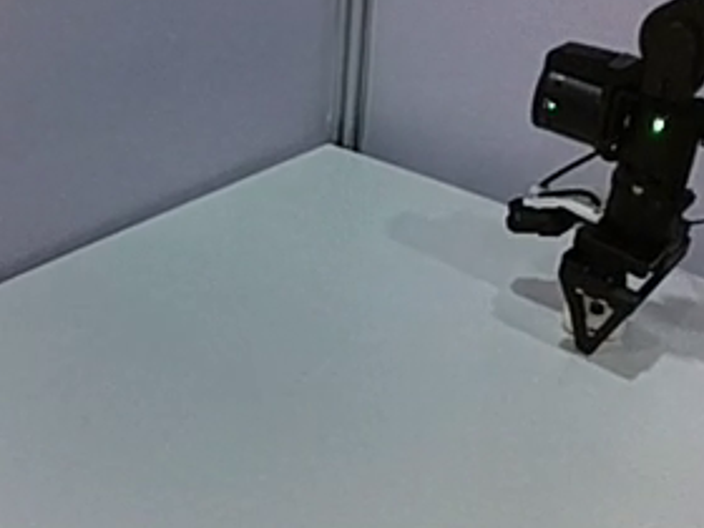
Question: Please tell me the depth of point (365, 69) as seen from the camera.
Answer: approx. 40.2in

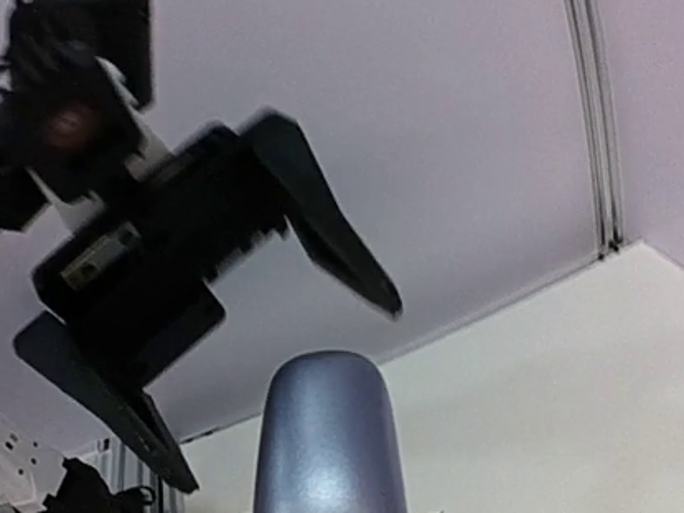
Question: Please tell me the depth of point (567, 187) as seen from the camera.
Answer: approx. 29.3in

